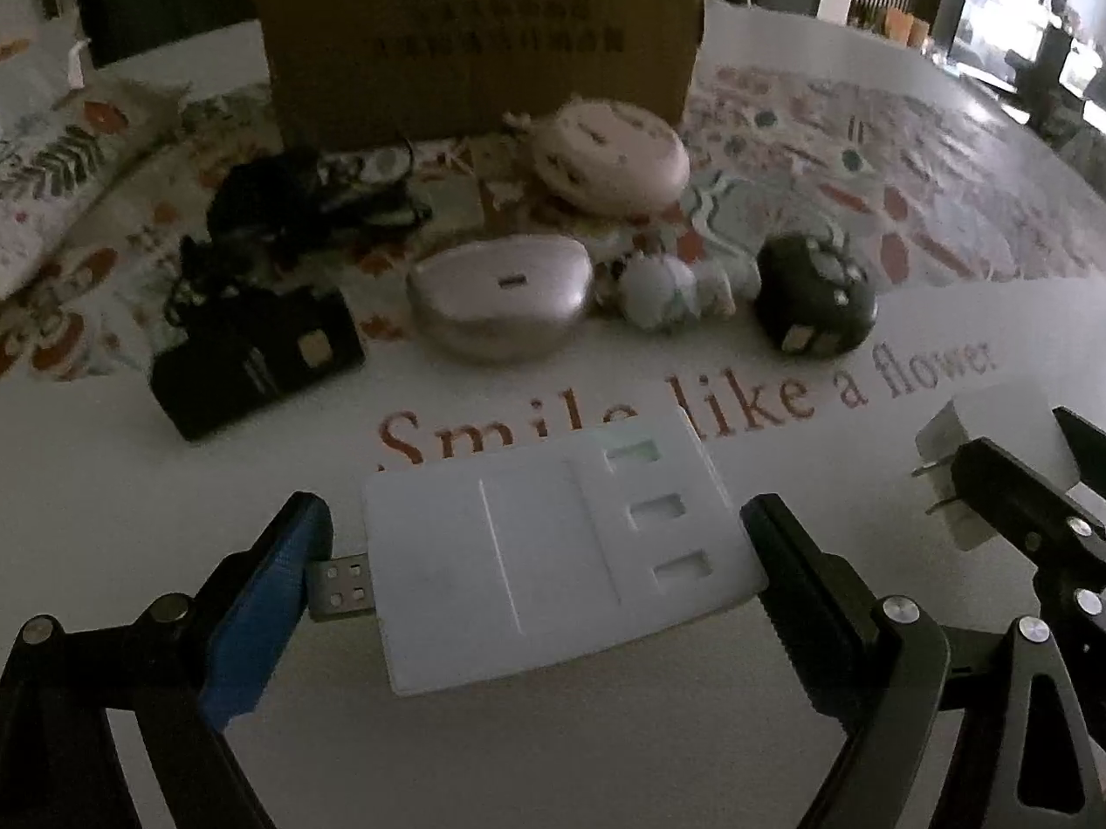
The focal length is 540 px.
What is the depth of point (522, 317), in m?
0.161
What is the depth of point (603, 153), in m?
0.207
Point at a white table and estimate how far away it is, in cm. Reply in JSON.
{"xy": [541, 763], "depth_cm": 10.0}
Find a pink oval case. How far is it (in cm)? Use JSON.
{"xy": [498, 301], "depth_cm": 16.0}
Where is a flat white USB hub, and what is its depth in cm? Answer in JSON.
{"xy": [559, 563], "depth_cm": 9.6}
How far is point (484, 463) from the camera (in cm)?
11.1
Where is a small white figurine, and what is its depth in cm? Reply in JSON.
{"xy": [663, 292], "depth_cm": 17.0}
